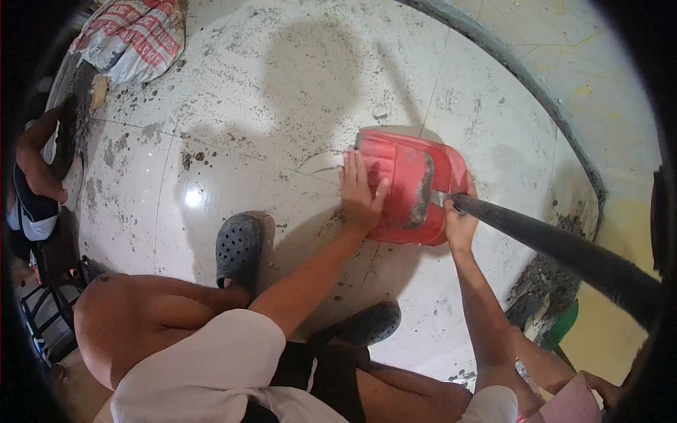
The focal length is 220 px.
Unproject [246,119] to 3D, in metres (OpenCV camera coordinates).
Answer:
(-0.208, -0.233, 0.424)

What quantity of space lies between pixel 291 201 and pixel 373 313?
348 millimetres

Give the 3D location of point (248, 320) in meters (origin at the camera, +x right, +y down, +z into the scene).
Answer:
(-0.106, 0.118, 0.223)

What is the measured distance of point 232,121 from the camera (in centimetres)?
42.1

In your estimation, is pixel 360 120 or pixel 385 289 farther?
pixel 385 289

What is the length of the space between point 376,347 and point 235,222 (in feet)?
1.798

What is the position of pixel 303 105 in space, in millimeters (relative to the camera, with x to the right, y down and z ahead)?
(-76, -259, 430)

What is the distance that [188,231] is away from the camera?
0.468 meters

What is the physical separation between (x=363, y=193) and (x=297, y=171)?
154mm

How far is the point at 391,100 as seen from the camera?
0.437m

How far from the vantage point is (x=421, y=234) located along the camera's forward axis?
18.04 inches

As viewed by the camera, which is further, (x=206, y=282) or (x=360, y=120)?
(x=206, y=282)

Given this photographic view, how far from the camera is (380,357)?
0.604 m

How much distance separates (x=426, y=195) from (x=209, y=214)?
52.7 cm

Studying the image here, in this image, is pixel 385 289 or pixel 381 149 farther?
pixel 385 289

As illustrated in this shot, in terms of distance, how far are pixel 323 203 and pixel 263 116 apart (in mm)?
245

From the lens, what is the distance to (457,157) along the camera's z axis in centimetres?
38.4

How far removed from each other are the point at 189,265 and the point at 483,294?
68.3 centimetres

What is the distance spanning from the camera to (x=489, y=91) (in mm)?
435

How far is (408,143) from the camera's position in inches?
17.92

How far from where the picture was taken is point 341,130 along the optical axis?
0.448m
